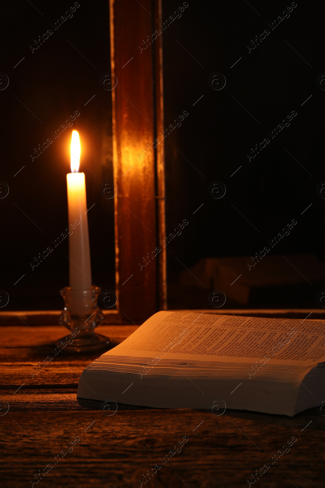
In terms of distance from the camera, does the surface at (138, 391) exceed the candle flame? True or false?
=> False
Find how much deeper the glass candle holder at (82, 320) is than the surface at (202, 382) in this image. Give it in inches.
=> 6
From where this photo was taken, how far away is the white candle at (77, 215) (inches)?
=> 26
I'd like to know the distance between the white candle at (77, 215) and the glass candle holder at (82, 320). Give it in inches.
=> 4
